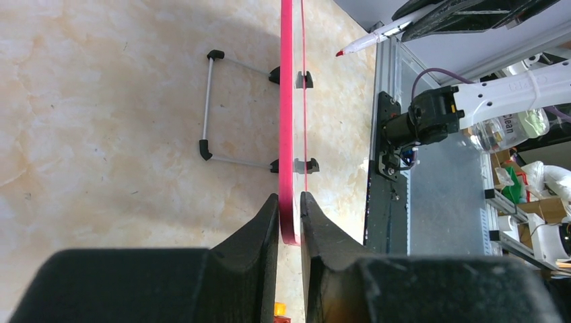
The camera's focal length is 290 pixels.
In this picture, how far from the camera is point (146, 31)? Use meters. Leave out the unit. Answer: 0.353
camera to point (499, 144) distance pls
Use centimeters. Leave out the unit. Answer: 86.4
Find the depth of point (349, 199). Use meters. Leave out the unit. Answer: 0.504
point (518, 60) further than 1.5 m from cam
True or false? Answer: False
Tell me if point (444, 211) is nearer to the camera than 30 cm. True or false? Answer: False
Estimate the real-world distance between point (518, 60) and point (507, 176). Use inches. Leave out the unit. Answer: 72.1
